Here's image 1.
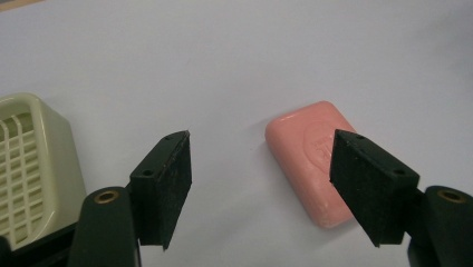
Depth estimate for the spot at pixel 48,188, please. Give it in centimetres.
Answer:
About 13.6 centimetres.
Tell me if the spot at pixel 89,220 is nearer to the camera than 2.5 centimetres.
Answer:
No.
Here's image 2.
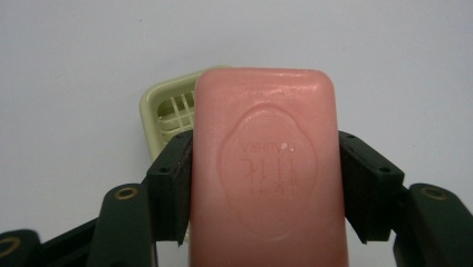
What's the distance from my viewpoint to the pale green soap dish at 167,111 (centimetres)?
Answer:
About 19.8 centimetres.
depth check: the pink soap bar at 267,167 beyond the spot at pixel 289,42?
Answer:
No.
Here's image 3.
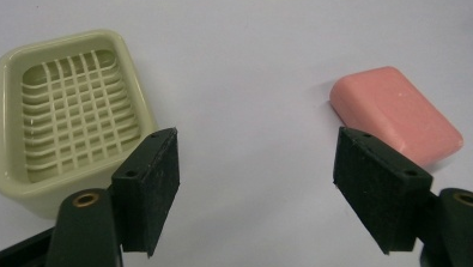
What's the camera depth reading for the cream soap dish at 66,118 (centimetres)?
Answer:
About 16.7 centimetres.
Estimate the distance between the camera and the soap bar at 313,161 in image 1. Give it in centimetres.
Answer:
About 14.8 centimetres.
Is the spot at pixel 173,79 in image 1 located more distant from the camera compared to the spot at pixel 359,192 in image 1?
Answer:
Yes.
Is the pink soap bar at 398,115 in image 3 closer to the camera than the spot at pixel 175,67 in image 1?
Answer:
Yes.
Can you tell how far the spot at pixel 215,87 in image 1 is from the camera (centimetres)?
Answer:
About 21.7 centimetres.
